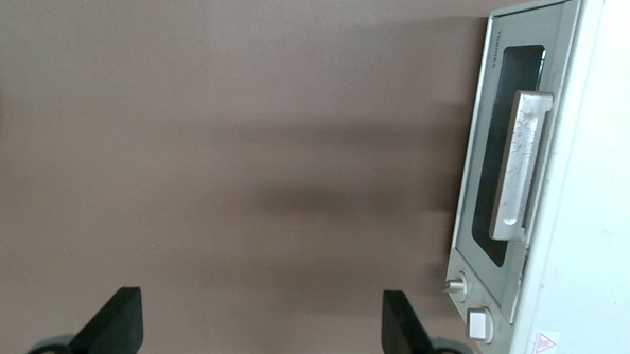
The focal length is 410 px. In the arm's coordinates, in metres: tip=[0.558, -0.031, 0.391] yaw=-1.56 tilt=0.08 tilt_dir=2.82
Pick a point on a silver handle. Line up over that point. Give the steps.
Silver handle: at (531, 106)
Going straight down, the gripper lands at: (297, 128)
Offset right in the picture: about 0.202 m
Offset up in the picture: about 0.045 m
Picture right, in the arm's axes = (cos(yaw), sin(yaw)) = (cos(-1.56), sin(-1.56)) = (0.011, -1.000)
Picture up, in the arm's axes = (-sin(yaw), cos(yaw)) = (1.000, 0.011)
Move = offset right * picture right + offset up * picture up = 0.202 * (0.011, -1.000) + 0.045 * (1.000, 0.011) = (0.047, -0.202) m
Goal = tip + move = (0.558, -0.031) + (0.047, -0.202) = (0.605, -0.233) m
Distance to move = sqrt(0.047^2 + (-0.202)^2) = 0.207 m
Lined up to begin with (within 0.02 m)? 0.207 >= 0.02, so no
